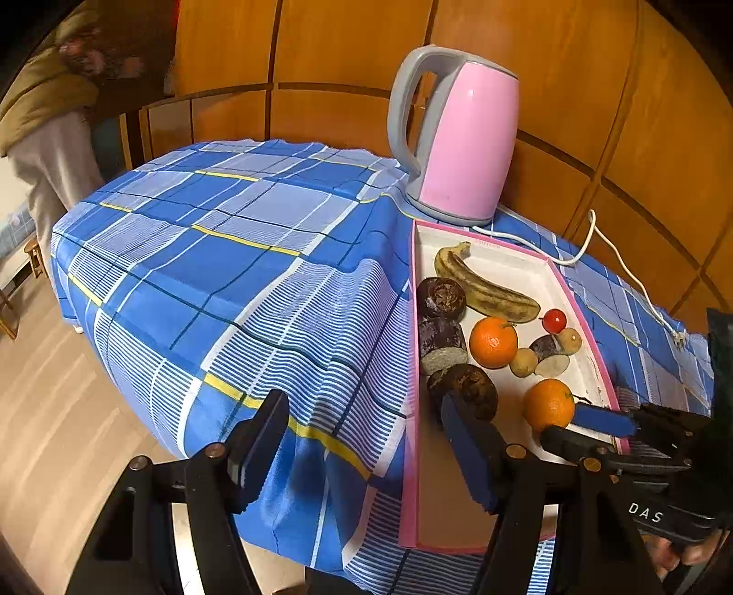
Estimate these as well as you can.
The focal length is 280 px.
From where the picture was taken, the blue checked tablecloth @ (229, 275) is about 0.24 m away.
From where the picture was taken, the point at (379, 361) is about 0.19 m away.
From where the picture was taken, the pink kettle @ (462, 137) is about 0.28 m away.
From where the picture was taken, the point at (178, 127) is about 0.67 m away.
